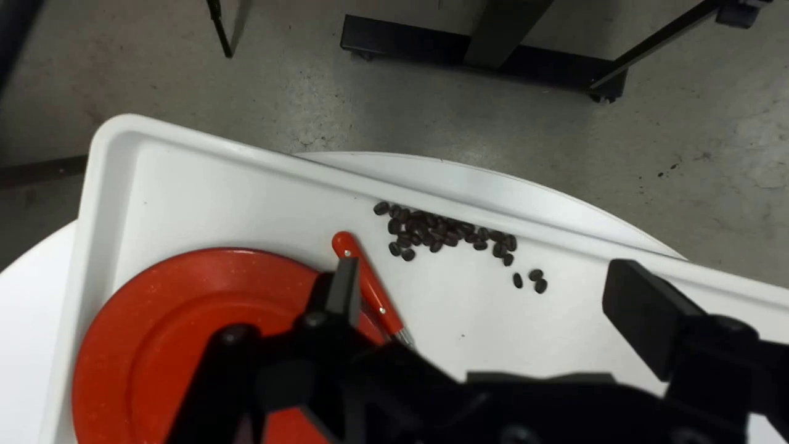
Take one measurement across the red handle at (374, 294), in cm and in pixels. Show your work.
Actual span ≈ 8.4 cm
Endpoints: (337, 233), (397, 331)
Apparent span = sqrt((397 - 337)^2 + (331 - 233)^2) = 115 px
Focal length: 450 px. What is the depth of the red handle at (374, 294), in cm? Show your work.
Distance from the camera = focal length * actual span / apparent span = 450 * 8.4 / 115 = 32.9 cm
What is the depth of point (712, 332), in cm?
11.3
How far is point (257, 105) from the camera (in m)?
1.099
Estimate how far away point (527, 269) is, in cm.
33.3
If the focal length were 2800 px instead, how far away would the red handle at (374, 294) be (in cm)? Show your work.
Distance from the camera = focal length * actual span / apparent span = 2800 * 8.4 / 115 = 204.5 cm
